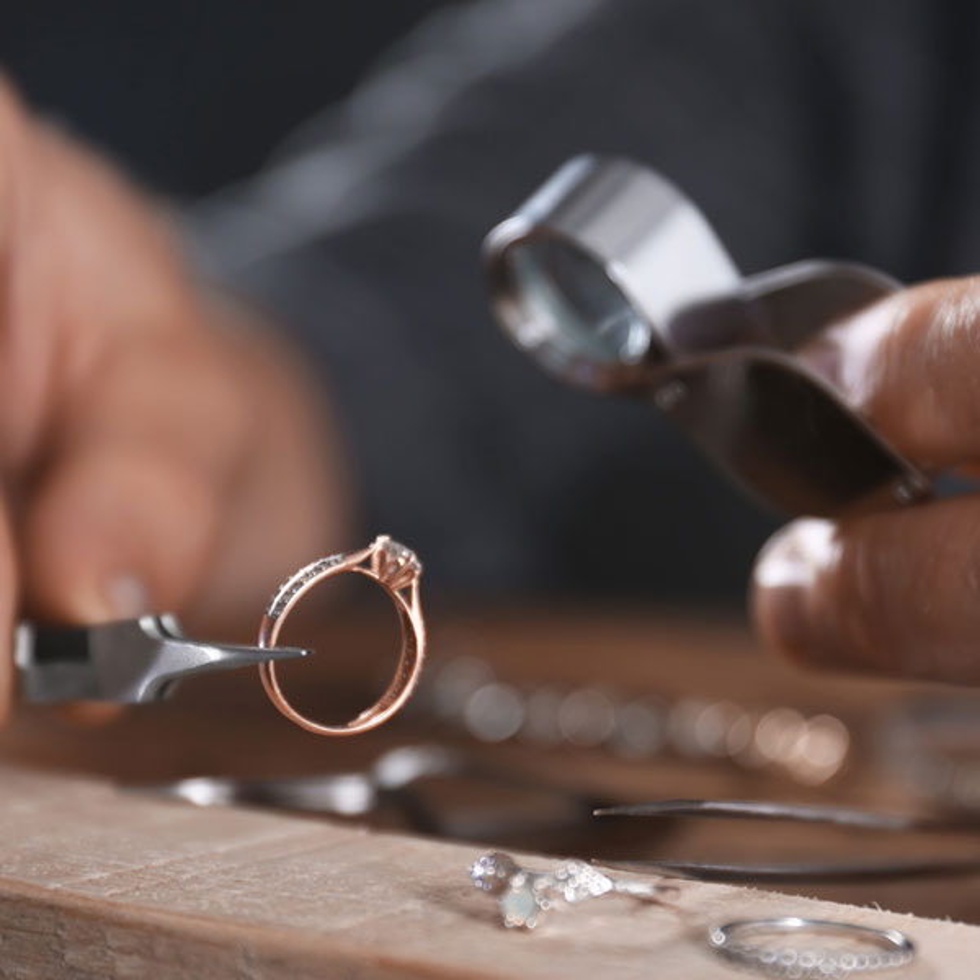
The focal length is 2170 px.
How long is the jewelry on table at (549, 887) from one end to the other? (Unit: millimetres) Number only.
19

Is the jewelry on table at (549, 887) farther from the camera than the metal tweezers at (123, 659), or is it the other way around?
metal tweezers

Does the rose gold ring at (410, 619) measure less than 40 mm from side to side? Yes or no?
Yes

The loupe lens, length end to end? (Unit: millimetres) Number only.
21

